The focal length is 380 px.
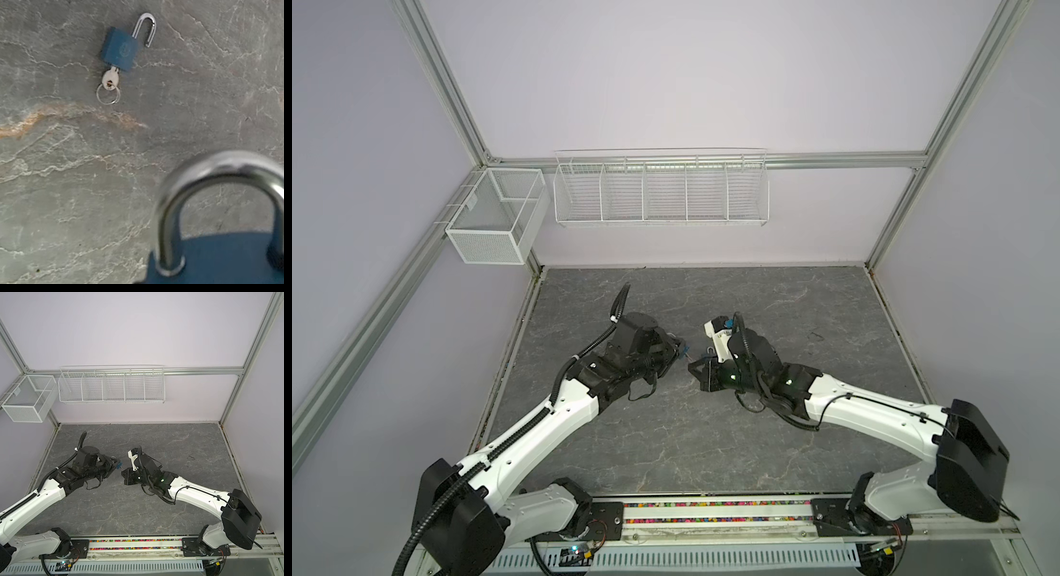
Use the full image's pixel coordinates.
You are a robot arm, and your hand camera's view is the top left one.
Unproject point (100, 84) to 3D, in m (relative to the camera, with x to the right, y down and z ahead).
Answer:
(-0.028, -0.041, 0.296)

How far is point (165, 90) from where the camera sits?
338 mm

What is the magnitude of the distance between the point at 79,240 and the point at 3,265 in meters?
0.05

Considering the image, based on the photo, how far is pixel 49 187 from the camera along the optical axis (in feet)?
0.96

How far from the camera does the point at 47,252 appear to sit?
0.997ft

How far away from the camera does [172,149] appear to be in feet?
1.18

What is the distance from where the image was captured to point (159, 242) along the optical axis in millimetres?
88

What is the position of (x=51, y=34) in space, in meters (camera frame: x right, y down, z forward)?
(-0.057, -0.068, 0.266)

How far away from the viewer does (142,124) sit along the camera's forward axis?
13.02 inches

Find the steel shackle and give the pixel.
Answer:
[230, 199]

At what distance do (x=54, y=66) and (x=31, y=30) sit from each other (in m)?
0.03

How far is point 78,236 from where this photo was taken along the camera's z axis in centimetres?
31.7

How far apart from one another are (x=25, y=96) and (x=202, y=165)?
0.680ft

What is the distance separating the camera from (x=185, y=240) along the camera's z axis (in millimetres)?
97

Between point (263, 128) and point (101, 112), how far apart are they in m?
0.23
